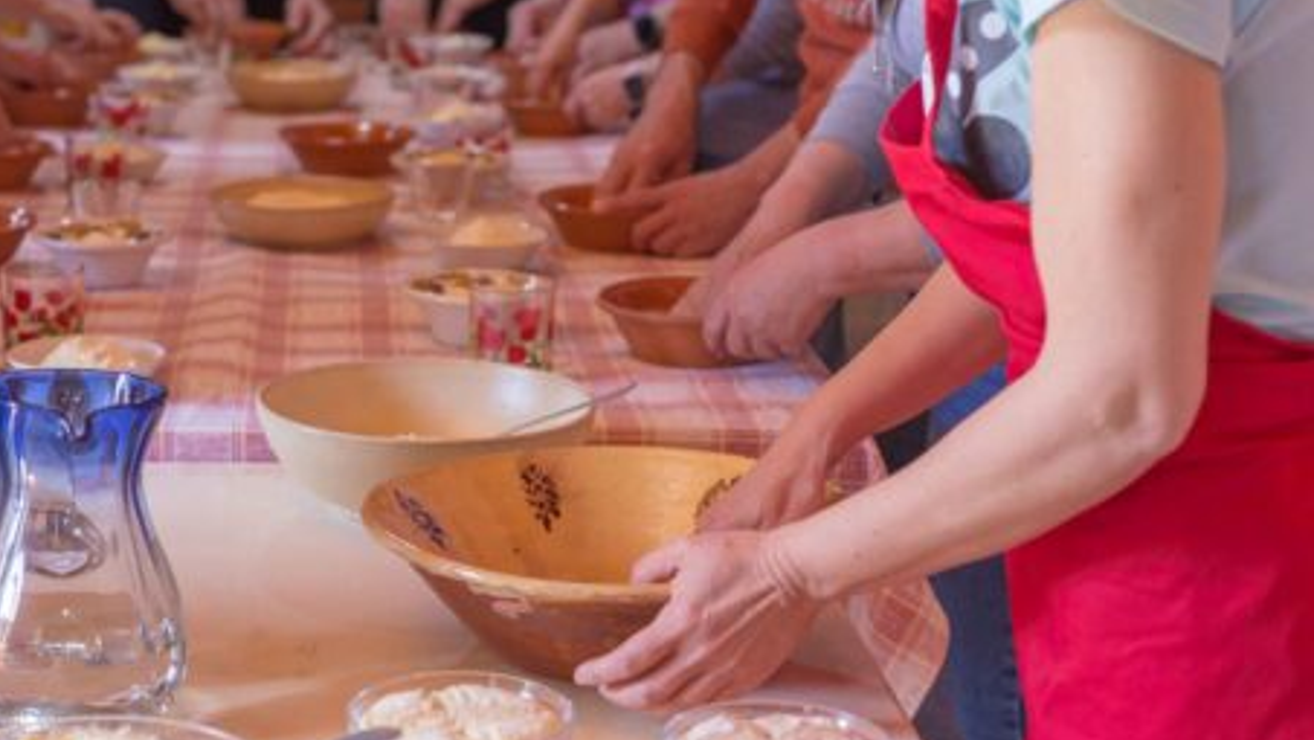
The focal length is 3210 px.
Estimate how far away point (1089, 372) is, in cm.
170.4
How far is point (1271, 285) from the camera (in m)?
1.88
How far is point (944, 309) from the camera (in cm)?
214.3
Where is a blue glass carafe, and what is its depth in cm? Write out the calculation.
Location: (65, 558)
Edges: (56, 715), (73, 372)
Span in the image = sqrt((73 - 56)^2 + (715 - 372)^2) = 343 px
Real span ≈ 20.1 cm
Depth = focal length * real span / span in the image = 3210 * 20.1 / 343 = 188.1 cm
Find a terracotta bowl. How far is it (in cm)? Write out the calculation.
Location: (546, 541)
Edges: (378, 541), (749, 465)
Span in the image = sqrt((749 - 378)^2 + (541 - 465)^2) = 379 px
Real span ≈ 25.0 cm
Depth = focal length * real span / span in the image = 3210 * 25.0 / 379 = 211.7 cm
